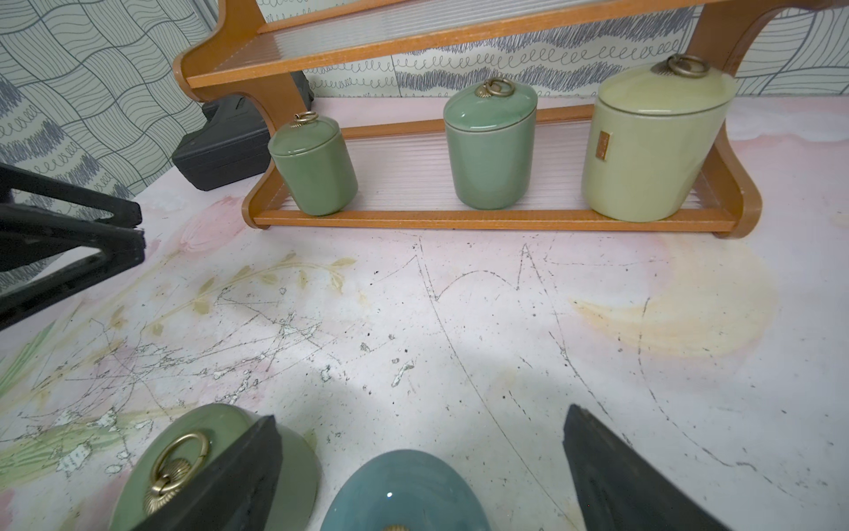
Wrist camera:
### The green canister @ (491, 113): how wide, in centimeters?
My estimate is 7.5 cm.

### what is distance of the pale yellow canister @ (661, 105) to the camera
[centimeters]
Around 19.1 cm.

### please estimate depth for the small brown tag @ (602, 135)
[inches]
Depth: 8.8 in.

